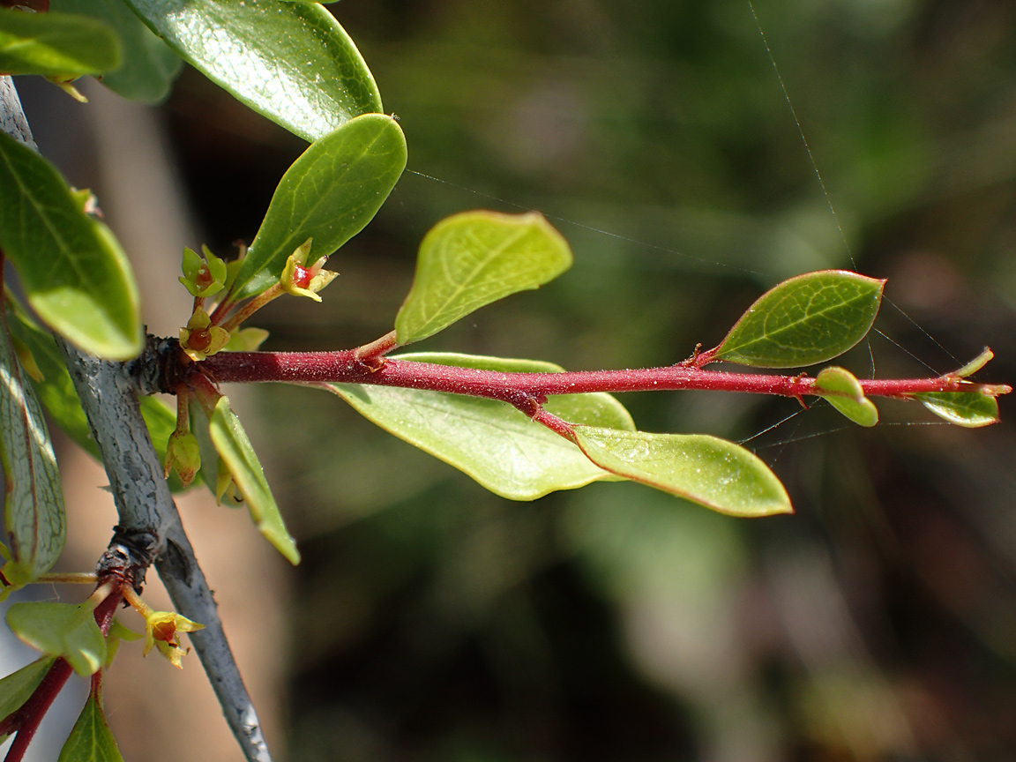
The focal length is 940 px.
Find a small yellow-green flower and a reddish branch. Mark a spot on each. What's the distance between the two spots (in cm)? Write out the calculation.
Small yellow-green flower: pixel (305, 274), depth ≈ 4.3 cm
Reddish branch: pixel (534, 380), depth ≈ 4.1 cm
Gap across the image ≈ 1.2 cm
Depth gap = 4.3 − 4.1 = 0.2 cm
Total distance = √(gap across the image² + depth gap²) = √(1.2² + 0.2²) = 1.2 cm
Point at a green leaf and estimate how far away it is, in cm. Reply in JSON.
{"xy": [490, 429], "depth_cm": 4.5}
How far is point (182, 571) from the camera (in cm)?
4.8
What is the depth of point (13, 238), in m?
0.033
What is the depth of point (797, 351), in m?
0.041
